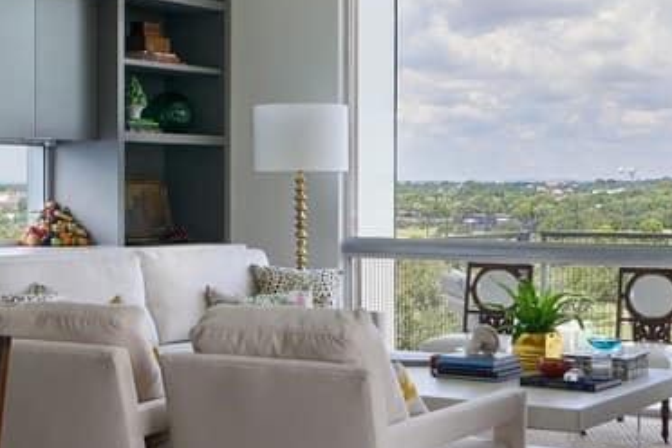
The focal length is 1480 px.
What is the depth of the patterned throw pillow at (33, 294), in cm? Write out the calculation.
Edge pixels: (2, 298), (58, 295)
Real size ≈ 21.7 cm
Size in the image = √((58 − 2)² + (298 − 295)²) = 56 px
Depth = focal length × real size ÷ size in the image = 1480 × 21.7 ÷ 56 = 573.5 cm
